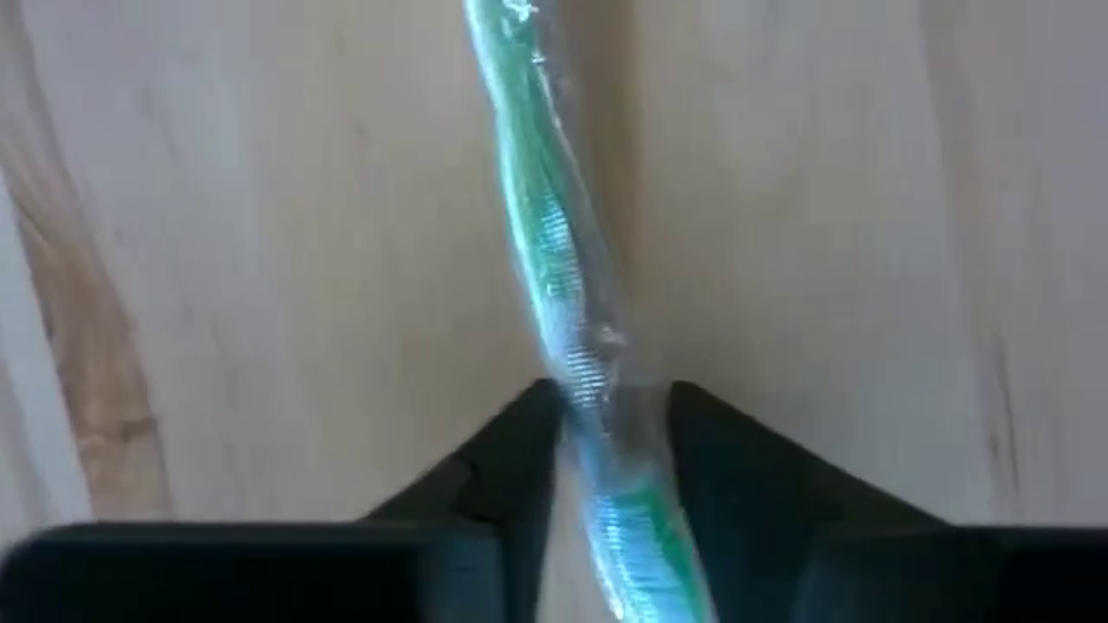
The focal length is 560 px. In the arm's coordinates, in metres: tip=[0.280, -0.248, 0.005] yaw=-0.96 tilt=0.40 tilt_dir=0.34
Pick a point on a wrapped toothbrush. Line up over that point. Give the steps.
Wrapped toothbrush: pixel (554, 295)
Going straight down, the gripper lands at: (610, 414)
Error right in the picture ~ -0.012 m
Error up in the picture ~ 0.022 m
Picture right, in the arm's axes = (cos(yaw), sin(yaw)) = (cos(-0.96), sin(-0.96)) = (0.574, -0.819)
Picture up, in the arm's axes = (-sin(yaw), cos(yaw)) = (0.819, 0.574)
Move = error right * picture right + error up * picture up = -0.012 * (0.574, -0.819) + 0.022 * (0.819, 0.574) = (0.011, 0.022) m
New position = tip + move = (0.280, -0.248) + (0.011, 0.022) = (0.291, -0.226) m
Distance to move = sqrt(0.011**2 + 0.022**2) = 0.025 m
Lined up already (within 0.02 m)? 0.025 >= 0.02, so no
